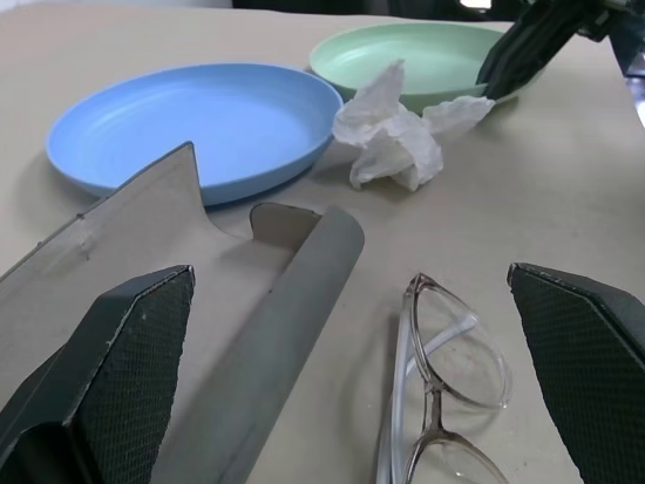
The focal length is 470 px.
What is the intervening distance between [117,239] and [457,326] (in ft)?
0.485

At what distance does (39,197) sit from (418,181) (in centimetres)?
24.0

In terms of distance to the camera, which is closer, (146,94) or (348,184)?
(348,184)

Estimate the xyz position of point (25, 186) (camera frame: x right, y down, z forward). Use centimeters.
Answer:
(-20.0, -3.7, 30.3)

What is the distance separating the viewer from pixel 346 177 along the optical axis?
0.299 meters

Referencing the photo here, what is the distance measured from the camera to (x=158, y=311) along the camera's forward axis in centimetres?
8.1

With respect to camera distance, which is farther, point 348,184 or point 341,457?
point 348,184

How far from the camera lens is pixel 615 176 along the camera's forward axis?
0.290 m

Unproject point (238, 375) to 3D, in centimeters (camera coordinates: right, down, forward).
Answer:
(-2.8, 4.6, 15.7)

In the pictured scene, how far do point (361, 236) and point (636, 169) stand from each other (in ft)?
0.648

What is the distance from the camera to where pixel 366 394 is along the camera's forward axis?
0.176 meters

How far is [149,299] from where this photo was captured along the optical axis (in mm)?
77

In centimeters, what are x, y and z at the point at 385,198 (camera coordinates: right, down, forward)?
(3.7, -2.6, 27.8)

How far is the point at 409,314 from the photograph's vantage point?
8.03 inches

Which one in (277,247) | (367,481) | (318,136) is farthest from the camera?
(318,136)

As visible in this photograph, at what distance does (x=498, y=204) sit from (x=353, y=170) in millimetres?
87

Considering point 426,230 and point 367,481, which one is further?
point 426,230

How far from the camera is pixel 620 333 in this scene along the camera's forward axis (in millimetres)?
68

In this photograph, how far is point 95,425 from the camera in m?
0.060

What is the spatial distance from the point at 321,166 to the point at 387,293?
12.3 cm

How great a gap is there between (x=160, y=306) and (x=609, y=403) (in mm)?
74

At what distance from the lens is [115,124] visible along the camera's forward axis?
0.349 meters

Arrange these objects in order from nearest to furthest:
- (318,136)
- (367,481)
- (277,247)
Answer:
1. (367,481)
2. (277,247)
3. (318,136)
